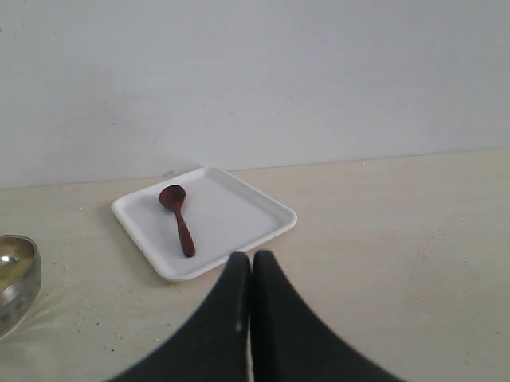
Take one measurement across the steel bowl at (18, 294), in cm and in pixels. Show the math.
Actual size ≈ 9.3 cm
Edges: (20, 235), (20, 319)
Size in pixels = 319 − 235 = 84 px
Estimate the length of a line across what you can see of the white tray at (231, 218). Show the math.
Actual size ≈ 19.5 cm
Edges: (139, 247), (255, 188)
Size in pixels = √((255 − 139)² + (247 − 188)²) = 130 px
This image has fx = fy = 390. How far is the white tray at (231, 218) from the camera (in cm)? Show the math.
Distance = focal length × actual size ÷ size in pixels = 390 × 19.5 ÷ 130 = 58.5 cm
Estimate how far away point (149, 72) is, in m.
0.63
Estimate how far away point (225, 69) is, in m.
0.62
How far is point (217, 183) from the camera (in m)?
0.66
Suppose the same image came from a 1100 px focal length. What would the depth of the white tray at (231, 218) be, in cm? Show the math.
Distance = focal length × actual size ÷ size in pixels = 1100 × 19.5 ÷ 130 = 165.0 cm
